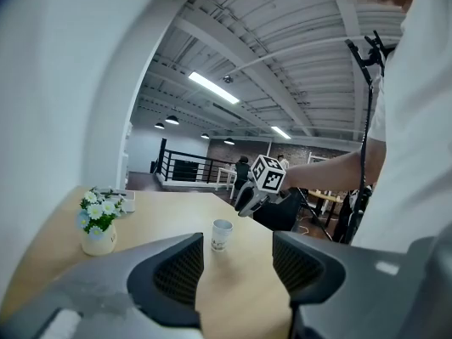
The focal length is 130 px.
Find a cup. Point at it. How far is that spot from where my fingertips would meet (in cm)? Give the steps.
Where the fingertips would meet: at (241, 225), depth ≈ 11.0 cm
Cup: at (222, 234), depth ≈ 41.2 cm
Ahead = object depth - fingertip depth = 41.2 - 11.0 = 30.2 cm
Right of the fingertips ≈ -4.4 cm
Down from the fingertips ≈ 18.4 cm
Distance = √(ahead² + right² + down²) = √(30.2² + (-4.4)² + 18.4²) = 35.6 cm
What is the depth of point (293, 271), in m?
0.07
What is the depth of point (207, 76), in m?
2.60
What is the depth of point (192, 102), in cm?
410.2
